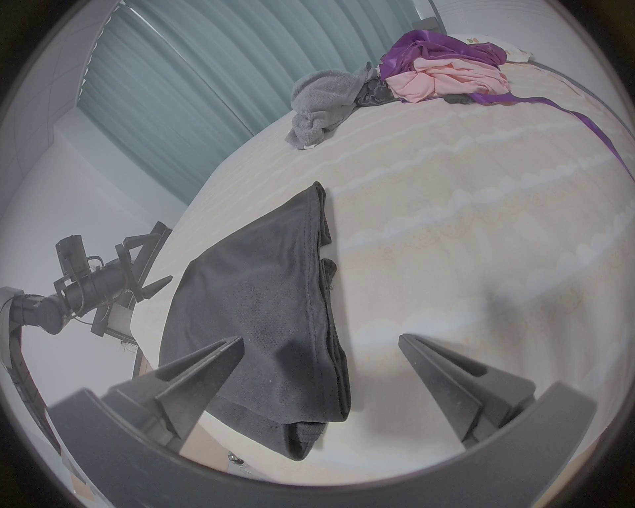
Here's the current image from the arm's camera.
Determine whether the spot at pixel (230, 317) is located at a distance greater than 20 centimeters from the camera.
No.
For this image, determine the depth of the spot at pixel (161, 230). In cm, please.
Approx. 183.2 centimeters.
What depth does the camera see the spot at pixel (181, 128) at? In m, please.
Approx. 1.210 meters.
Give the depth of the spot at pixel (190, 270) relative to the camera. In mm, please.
Approx. 275 millimeters.
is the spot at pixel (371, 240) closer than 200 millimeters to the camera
Yes.
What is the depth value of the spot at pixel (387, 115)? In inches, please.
Approx. 9.4 inches.
